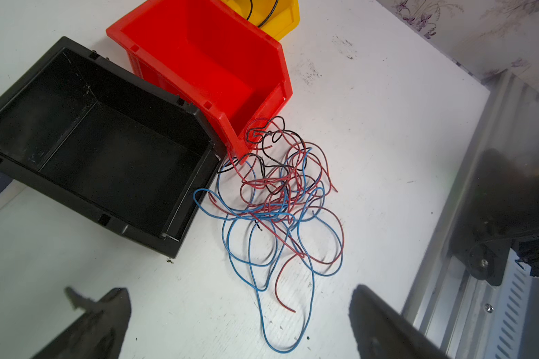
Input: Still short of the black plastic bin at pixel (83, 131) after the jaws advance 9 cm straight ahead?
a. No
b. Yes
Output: b
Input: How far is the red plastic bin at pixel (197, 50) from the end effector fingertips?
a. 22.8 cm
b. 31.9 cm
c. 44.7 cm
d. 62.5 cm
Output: b
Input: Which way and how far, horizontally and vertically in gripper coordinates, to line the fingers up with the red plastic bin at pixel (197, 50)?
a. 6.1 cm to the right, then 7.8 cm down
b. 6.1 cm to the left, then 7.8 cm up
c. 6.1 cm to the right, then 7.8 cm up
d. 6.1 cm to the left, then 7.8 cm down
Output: b
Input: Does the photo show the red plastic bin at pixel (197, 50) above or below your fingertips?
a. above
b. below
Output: a
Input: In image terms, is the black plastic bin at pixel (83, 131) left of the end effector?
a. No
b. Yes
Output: b
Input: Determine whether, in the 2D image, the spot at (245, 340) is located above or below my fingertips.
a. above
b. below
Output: b
